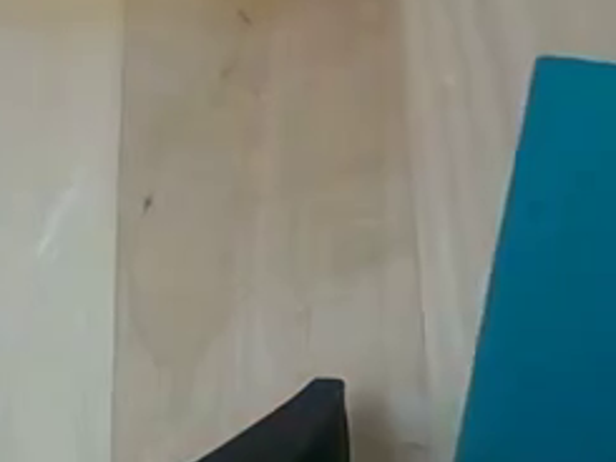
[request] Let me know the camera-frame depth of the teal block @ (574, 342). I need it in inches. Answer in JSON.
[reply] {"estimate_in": 3.6}
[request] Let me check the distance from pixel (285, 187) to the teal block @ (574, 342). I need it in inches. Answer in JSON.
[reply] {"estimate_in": 2.0}
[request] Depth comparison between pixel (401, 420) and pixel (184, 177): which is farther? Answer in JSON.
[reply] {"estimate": "pixel (184, 177)"}
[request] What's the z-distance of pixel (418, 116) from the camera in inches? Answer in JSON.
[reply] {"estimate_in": 4.8}
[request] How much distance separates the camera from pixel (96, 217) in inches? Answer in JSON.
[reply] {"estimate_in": 5.2}
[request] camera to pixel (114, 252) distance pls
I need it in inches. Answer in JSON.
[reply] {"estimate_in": 5.1}
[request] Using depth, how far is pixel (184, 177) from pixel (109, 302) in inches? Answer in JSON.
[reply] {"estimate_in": 0.9}
